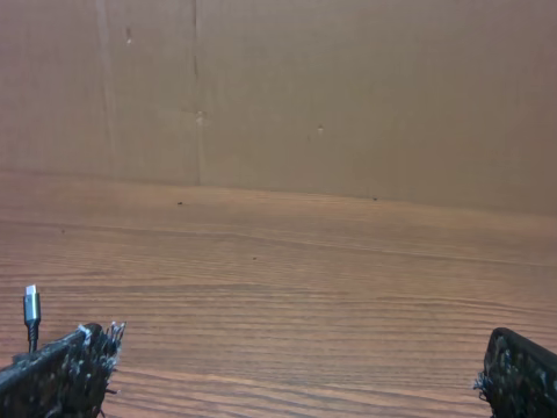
Prompt: How far from the camera would you say point (14,89) is? (in inches) Just the number.
Response: 24.1

Prompt: Given point (261,84) and point (137,298), return the one farther from the camera.
Response: point (261,84)

Prompt: Which of point (386,57) or point (392,257) is the shorter distance from the camera?
Response: point (392,257)

Prompt: Need depth of point (87,246) from the camera. (in inches) Just the number.
Response: 18.4

